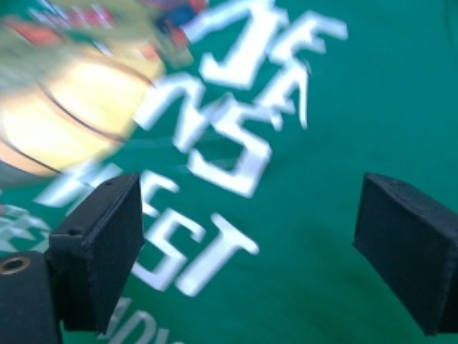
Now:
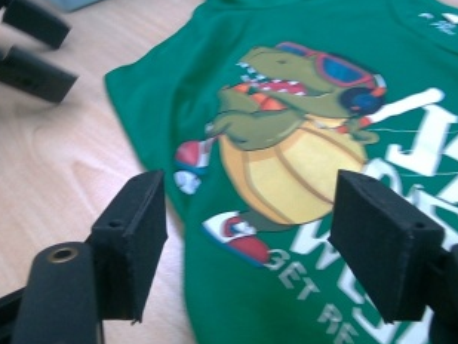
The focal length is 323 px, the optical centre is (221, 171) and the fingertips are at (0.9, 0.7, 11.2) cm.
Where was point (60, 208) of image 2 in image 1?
out of view
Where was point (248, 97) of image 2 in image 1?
[20, 35]
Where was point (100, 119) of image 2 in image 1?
out of view
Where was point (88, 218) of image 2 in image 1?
out of view
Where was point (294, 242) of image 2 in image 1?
[43, 192]
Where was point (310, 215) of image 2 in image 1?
[80, 156]
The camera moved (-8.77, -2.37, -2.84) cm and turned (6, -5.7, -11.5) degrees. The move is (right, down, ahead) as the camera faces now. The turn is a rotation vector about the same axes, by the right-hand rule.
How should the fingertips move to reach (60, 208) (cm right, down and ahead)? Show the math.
Match in image 1: out of view, so can't triangulate
Depth by eye ≈ 16.8 cm
Right of the camera = (x - centre x) · depth / focal length = (60 - 221) · 16.8 / 323 = -8.4 cm
Down from the camera = (y - centre y) · depth / focal length = (208 - 171) · 16.8 / 323 = 1.9 cm
From the fingertips = (right, down, depth) - fingertips = (-8.4, 1.9, 16.8) - (0.9, 0.7, 11.2) = (-9.3, 1.2, 5.6) cm
Between the fingers? no
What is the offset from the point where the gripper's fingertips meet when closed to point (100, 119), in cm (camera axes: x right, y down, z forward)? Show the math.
Match in image 1: out of view, so can't triangulate
Depth by eye ≈ 20.8 cm
Right of the camera = (x - centre x) · depth / focal length = (100 - 221) · 20.8 / 323 = -7.8 cm
Down from the camera = (y - centre y) · depth / focal length = (119 - 171) · 20.8 / 323 = -3.3 cm
From the fingertips = (right, down, depth) - fingertips = (-7.8, -3.3, 20.8) - (0.9, 0.7, 11.2) = (-8.7, -4.0, 9.6) cm
Between the fingers? no
